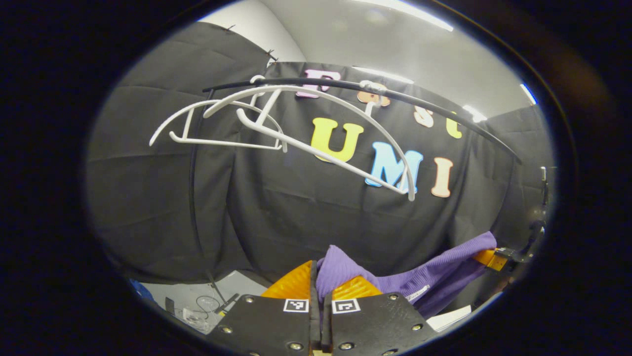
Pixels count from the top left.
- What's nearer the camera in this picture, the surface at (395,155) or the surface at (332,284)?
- the surface at (332,284)
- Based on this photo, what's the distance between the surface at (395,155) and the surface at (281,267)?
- roughly 1.161 m
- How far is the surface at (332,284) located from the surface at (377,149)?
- roughly 0.869 m
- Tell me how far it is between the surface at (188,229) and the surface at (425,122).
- roughly 1.668 m
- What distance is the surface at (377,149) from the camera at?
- roughly 0.834 m
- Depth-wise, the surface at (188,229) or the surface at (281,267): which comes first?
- the surface at (188,229)
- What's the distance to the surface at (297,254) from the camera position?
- roughly 0.933 m
